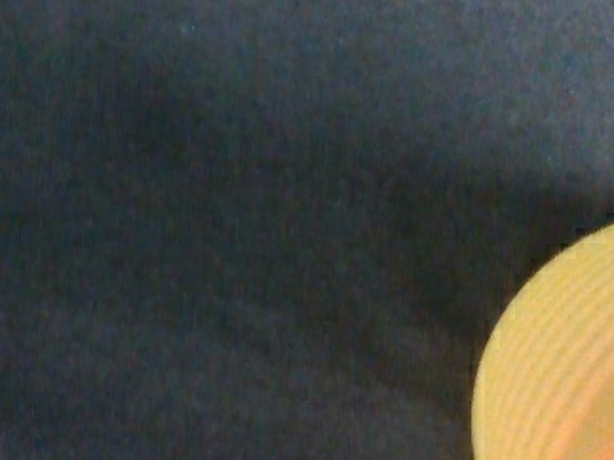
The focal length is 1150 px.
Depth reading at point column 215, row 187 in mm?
~170 millimeters.

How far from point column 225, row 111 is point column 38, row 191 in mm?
~30 millimeters.

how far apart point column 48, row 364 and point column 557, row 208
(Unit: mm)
~78 millimeters.

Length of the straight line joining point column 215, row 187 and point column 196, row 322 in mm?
~20 millimeters.

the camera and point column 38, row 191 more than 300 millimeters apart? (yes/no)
No.

